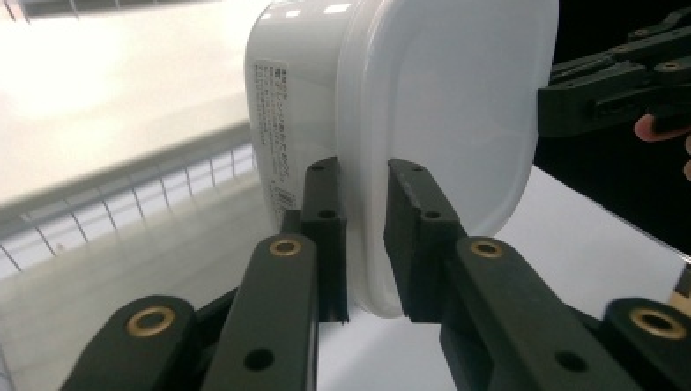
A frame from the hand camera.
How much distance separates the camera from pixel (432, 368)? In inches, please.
About 12.5 inches

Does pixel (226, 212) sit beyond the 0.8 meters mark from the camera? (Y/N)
N

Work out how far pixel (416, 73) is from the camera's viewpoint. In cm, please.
About 13.0 centimeters

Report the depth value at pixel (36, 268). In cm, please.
About 30.7 centimeters

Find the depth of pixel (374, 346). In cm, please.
About 32.3 centimeters

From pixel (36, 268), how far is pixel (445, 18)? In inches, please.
About 14.1 inches

